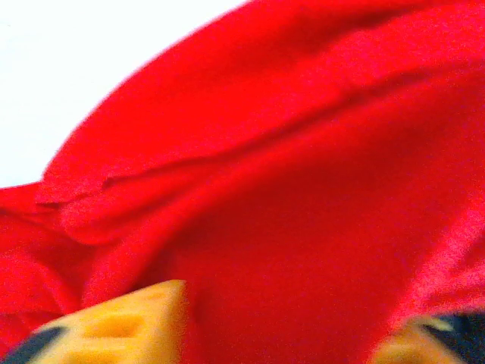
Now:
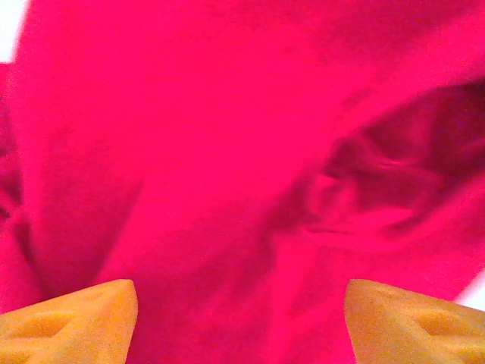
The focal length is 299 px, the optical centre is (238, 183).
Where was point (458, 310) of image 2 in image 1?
on the gripper
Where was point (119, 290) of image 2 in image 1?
on the gripper
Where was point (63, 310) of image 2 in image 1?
on the gripper
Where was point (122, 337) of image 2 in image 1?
on the gripper
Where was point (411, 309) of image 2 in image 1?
on the gripper
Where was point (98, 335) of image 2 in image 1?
on the gripper
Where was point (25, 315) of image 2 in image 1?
on the gripper
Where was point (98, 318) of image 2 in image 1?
on the gripper
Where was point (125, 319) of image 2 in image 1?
on the gripper
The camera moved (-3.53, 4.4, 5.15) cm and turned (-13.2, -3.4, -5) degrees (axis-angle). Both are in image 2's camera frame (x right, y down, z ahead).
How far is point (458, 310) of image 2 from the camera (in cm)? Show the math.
Same point in image 1: it moves with the camera, so can't triangulate
Depth by eye ≈ 6.9 cm
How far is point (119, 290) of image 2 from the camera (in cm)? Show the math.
Same point in image 1: it moves with the camera, so can't triangulate
Depth by eye ≈ 8.1 cm
